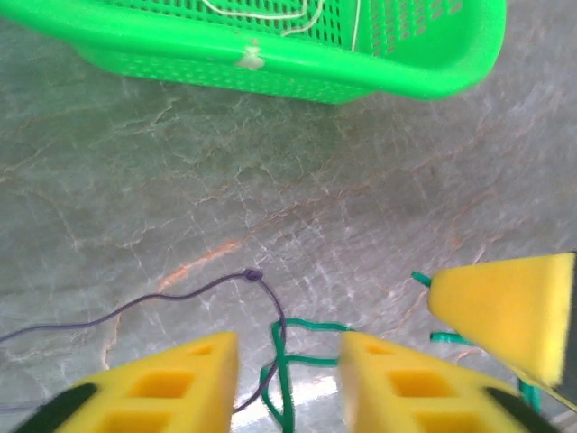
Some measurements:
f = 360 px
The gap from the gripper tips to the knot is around 132 millimeters.
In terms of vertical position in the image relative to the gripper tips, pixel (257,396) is further down.
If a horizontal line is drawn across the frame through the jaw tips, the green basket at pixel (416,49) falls above it.
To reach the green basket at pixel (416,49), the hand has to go right.
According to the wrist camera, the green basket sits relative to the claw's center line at 71 millimeters up.
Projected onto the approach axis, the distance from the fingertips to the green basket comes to 183 millimeters.
